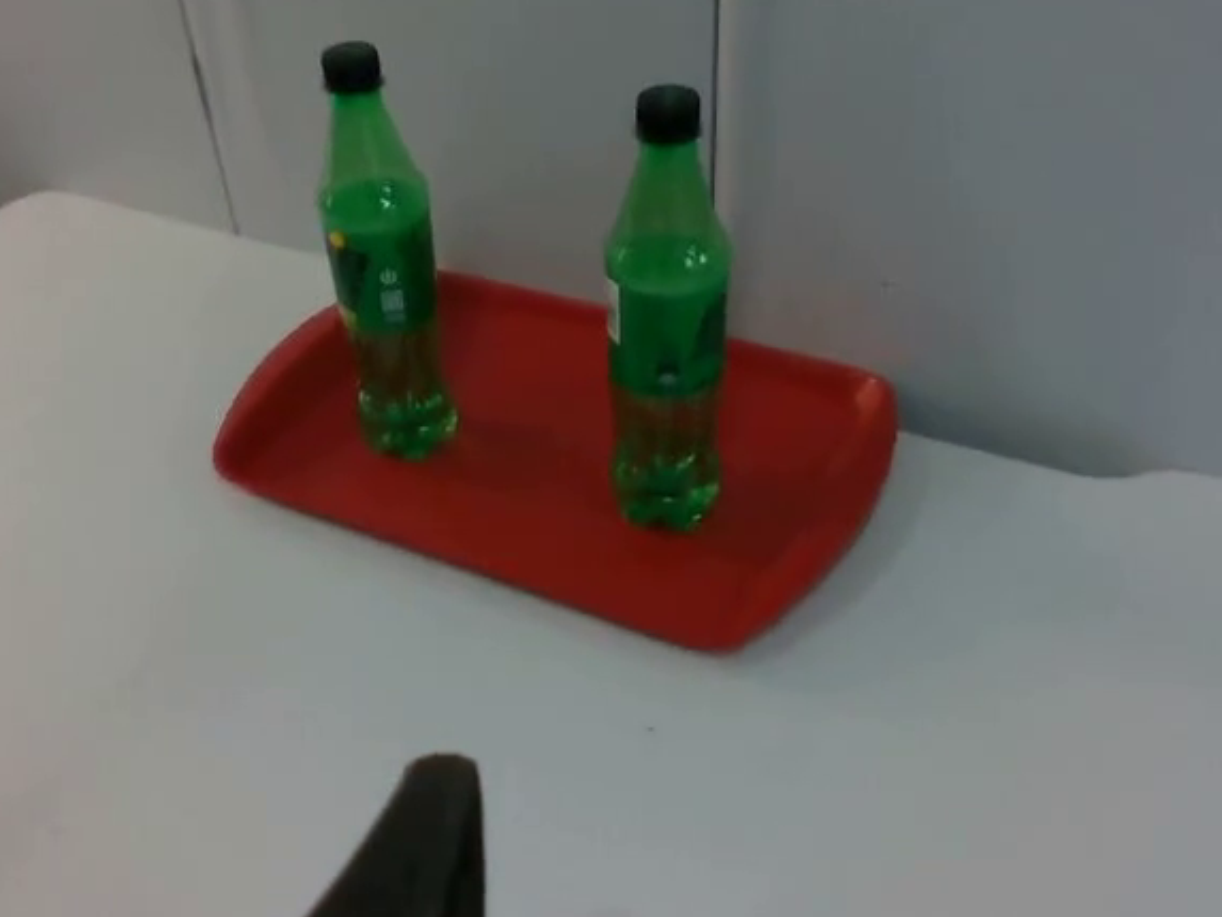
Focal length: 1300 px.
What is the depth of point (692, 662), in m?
0.64
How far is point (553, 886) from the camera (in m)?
0.55
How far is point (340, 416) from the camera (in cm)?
81.0
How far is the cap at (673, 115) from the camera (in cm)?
58.9
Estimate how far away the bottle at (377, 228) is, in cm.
74.1
